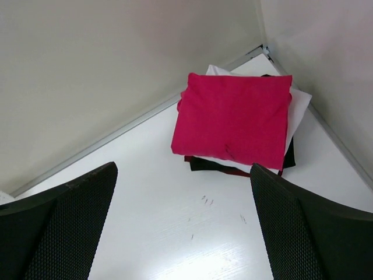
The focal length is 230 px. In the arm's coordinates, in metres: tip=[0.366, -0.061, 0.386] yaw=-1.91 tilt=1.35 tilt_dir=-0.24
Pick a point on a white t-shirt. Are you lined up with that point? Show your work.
White t-shirt: at (298, 114)
Spot straight below the gripper: (266, 223)
Gap right in the picture ≈ 0.095 m
Gap up in the picture ≈ 0.179 m
Picture right, in the arm's axes = (cos(yaw), sin(yaw)) = (cos(-1.91), sin(-1.91)) = (-0.333, -0.943)
Picture up, in the arm's axes = (-sin(yaw), cos(yaw)) = (0.943, -0.333)
Move = gap right · picture right + gap up · picture up = 0.095 · (-0.333, -0.943) + 0.179 · (0.943, -0.333) = (0.137, -0.149) m
Goal = tip + move = (0.366, -0.061) + (0.137, -0.149) = (0.503, -0.210) m
Distance to move = √(0.137² + (-0.149)²) = 0.202 m
Lined up (within 0.02 m)? 0.202 ≥ 0.02, so no
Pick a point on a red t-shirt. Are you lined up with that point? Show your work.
Red t-shirt: at (233, 119)
Spot straight below the gripper: (266, 223)
Gap right in the picture ≈ -0.018 m
Gap up in the picture ≈ 0.170 m
Picture right, in the arm's axes = (cos(yaw), sin(yaw)) = (cos(-1.91), sin(-1.91)) = (-0.333, -0.943)
Picture up, in the arm's axes = (-sin(yaw), cos(yaw)) = (0.943, -0.333)
Move = gap right · picture right + gap up · picture up = -0.018 · (-0.333, -0.943) + 0.170 · (0.943, -0.333) = (0.166, -0.040) m
Goal = tip + move = (0.366, -0.061) + (0.166, -0.040) = (0.532, -0.101) m
Distance to move = √(0.166² + (-0.040)²) = 0.171 m
Lined up (within 0.02 m)? 0.171 ≥ 0.02, so no
